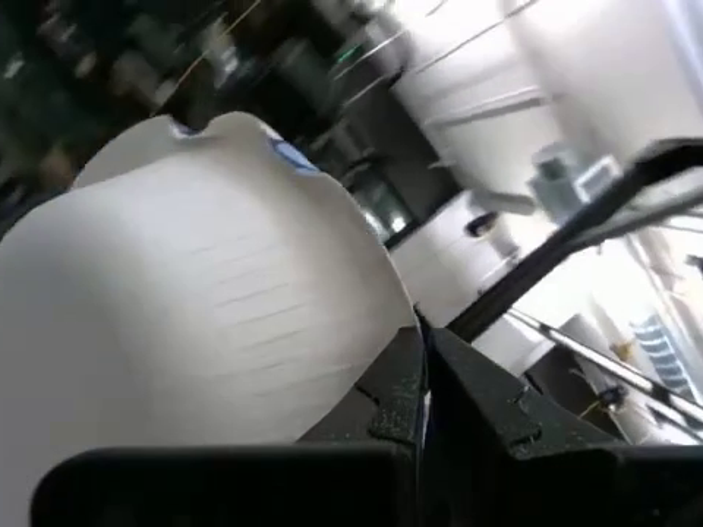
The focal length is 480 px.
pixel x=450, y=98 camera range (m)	3.956
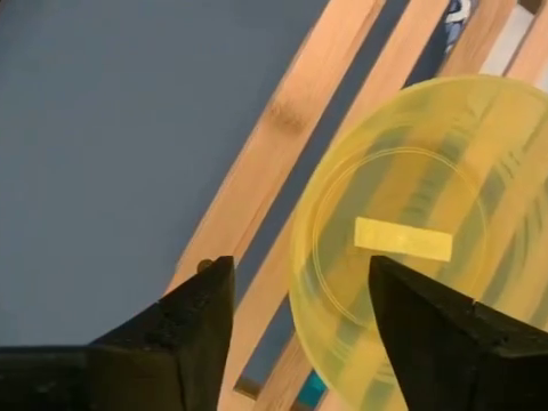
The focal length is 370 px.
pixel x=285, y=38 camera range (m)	0.335
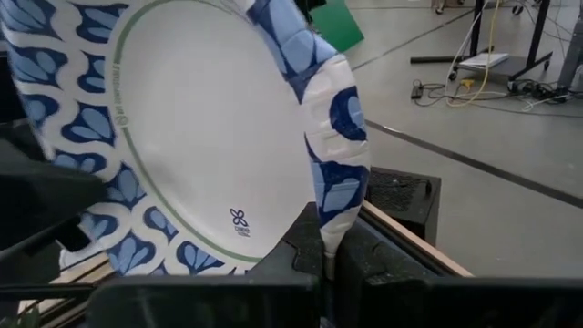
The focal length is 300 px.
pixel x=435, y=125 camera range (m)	2.430
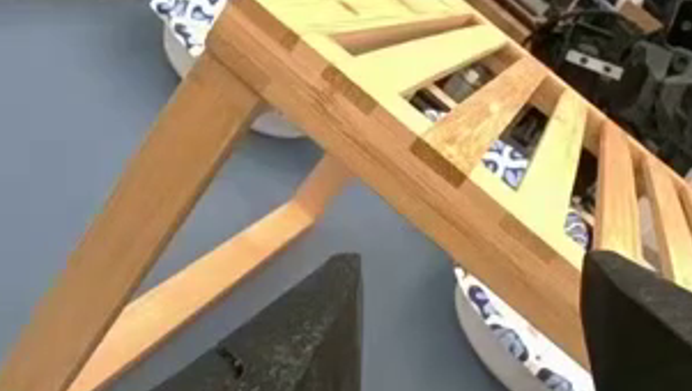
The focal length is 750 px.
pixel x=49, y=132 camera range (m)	0.412
